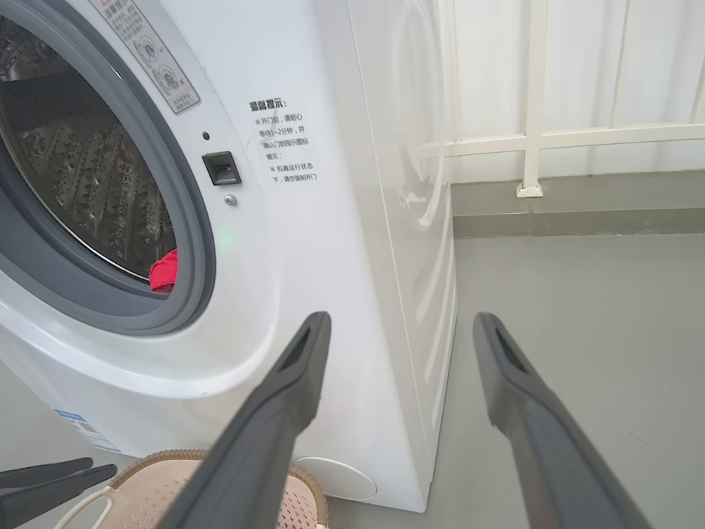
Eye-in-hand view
distance from the surface at [531, 444] to the surface at [542, 200] (cm)?
Answer: 111.9 centimeters
Now determine: the surface at [84, 375] or the surface at [531, 245], which is farther from the camera?
Answer: The surface at [531, 245]
What's the camera depth reading for the surface at [274, 49] (cm)?
Answer: 19.3 centimeters
Depth of the surface at [542, 200] minus depth of the surface at [535, 263] (cm)?
Answer: 13.5 centimeters
Where along the depth axis is the surface at [531, 444], counting from the camera (cm)?
Answer: 6.4 centimeters
Estimate depth: the surface at [578, 127]. Give it in cm.
Answer: 102.1 centimeters
